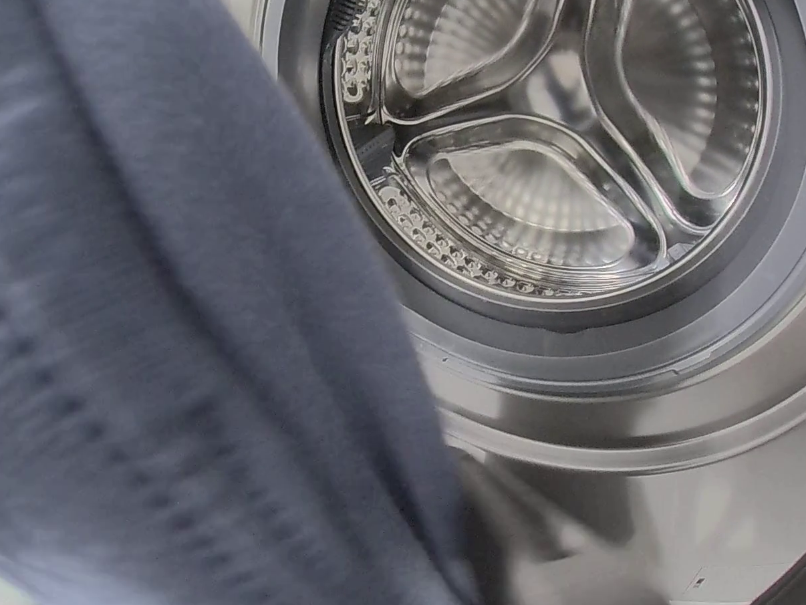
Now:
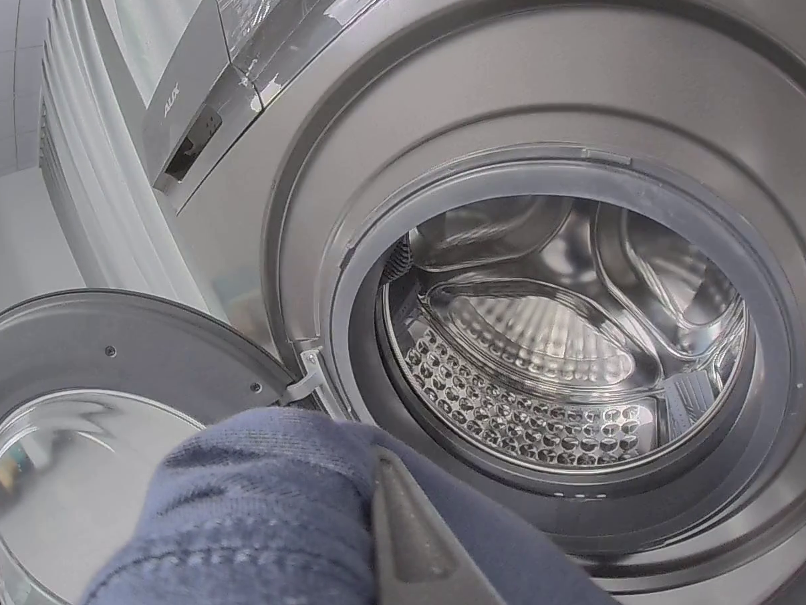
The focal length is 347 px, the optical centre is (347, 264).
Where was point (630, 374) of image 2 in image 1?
[629, 249]
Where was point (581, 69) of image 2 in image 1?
out of view
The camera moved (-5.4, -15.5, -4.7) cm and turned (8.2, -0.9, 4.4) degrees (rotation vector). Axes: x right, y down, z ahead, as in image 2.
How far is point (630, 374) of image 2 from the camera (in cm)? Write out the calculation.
Same point in image 1: (629, 249)
Lens distortion: too large to triangulate
Estimated depth ≈ 40.3 cm
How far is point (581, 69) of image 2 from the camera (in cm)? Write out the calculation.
Same point in image 1: out of view, so can't triangulate
Estimated depth ≈ 12.0 cm
